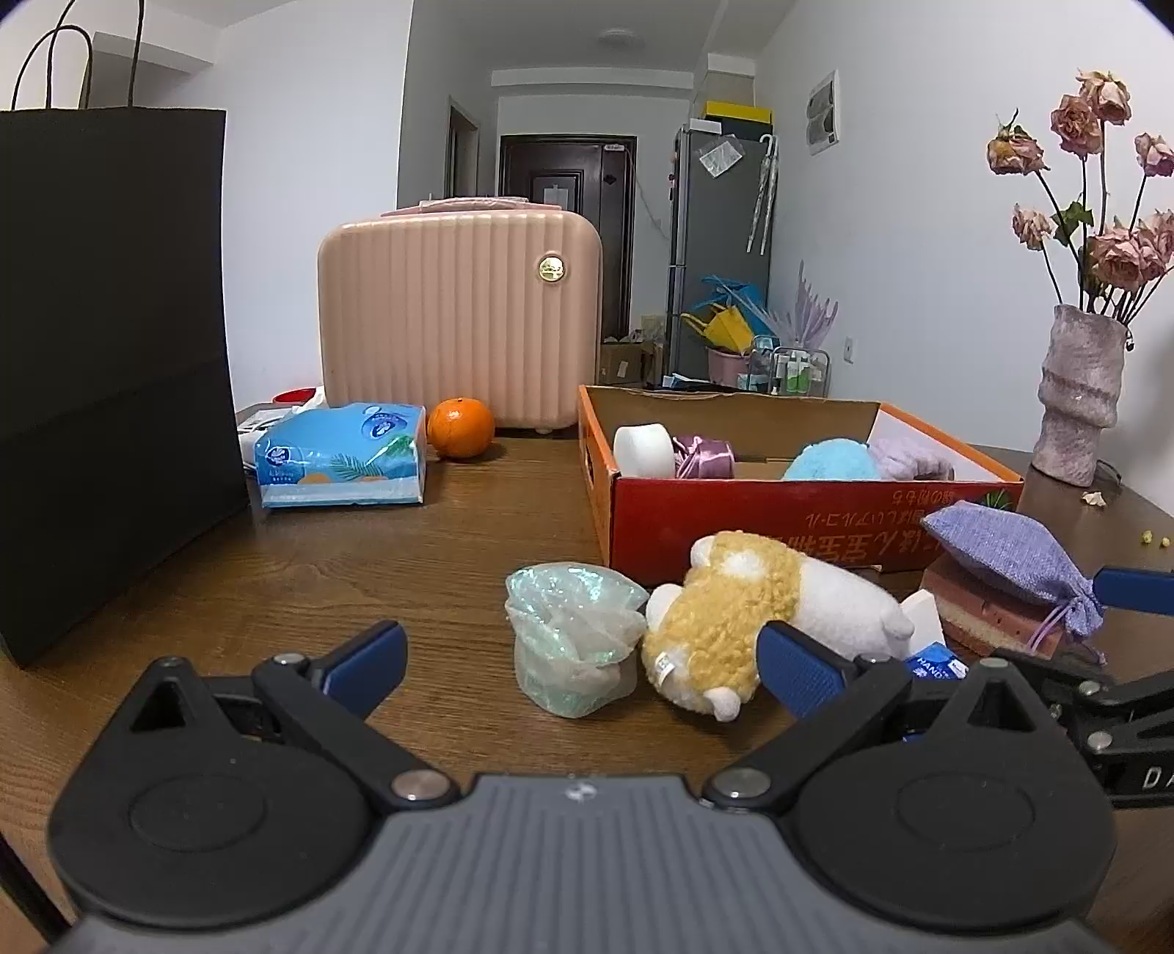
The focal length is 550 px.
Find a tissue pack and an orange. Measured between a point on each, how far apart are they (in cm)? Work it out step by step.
Tissue pack: pixel (342, 456), depth ≈ 38.4 cm
Orange: pixel (461, 428), depth ≈ 49.1 cm
Offset in the image plane ≈ 7.6 cm
Depth offset = 49.1 - 38.4 = 10.7 cm
Distance = √(offset in the image plane² + depth offset²) = √(7.6² + 10.7²) = 13.1 cm
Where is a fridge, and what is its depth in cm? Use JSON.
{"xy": [720, 250], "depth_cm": 281.3}
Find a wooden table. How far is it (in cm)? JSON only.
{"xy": [456, 544], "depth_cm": 36.2}
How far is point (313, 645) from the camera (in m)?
0.254
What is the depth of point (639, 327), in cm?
473.6
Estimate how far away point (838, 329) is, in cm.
191.8
